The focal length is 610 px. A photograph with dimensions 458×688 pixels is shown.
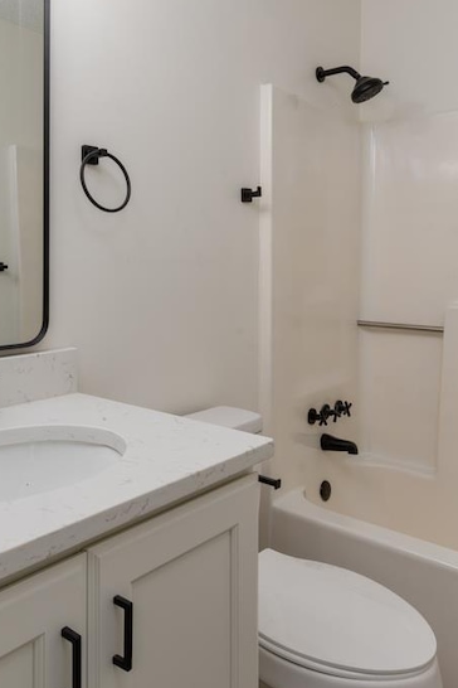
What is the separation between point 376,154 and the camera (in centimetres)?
255

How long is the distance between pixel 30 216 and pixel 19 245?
7 cm

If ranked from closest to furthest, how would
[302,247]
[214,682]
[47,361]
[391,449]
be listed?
1. [214,682]
2. [47,361]
3. [302,247]
4. [391,449]

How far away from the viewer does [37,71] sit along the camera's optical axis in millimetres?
1275

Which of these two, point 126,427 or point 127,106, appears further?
point 127,106

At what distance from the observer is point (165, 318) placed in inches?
66.8

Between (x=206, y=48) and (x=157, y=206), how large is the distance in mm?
540

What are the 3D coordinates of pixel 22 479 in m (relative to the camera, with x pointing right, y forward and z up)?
(-0.38, 1.14, -0.25)

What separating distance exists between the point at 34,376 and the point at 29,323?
0.38 ft

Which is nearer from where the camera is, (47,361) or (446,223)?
(47,361)

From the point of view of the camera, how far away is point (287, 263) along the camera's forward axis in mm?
2127

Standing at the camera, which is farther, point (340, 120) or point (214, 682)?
point (340, 120)

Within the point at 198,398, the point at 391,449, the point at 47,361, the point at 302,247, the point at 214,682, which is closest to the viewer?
the point at 214,682

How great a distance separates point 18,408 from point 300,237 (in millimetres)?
1277

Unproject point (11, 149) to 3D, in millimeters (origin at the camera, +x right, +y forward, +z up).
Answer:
(-473, 1255, 424)

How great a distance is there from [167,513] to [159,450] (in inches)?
4.8

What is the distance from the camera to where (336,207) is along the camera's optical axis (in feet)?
7.97

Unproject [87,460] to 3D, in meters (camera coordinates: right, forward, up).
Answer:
(-0.26, 1.14, -0.21)

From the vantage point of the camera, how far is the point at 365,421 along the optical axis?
2.70 m

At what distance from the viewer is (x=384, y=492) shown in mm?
2526

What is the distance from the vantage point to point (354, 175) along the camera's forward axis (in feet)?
8.34

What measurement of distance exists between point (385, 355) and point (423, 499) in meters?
0.57

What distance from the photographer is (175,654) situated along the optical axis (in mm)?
944
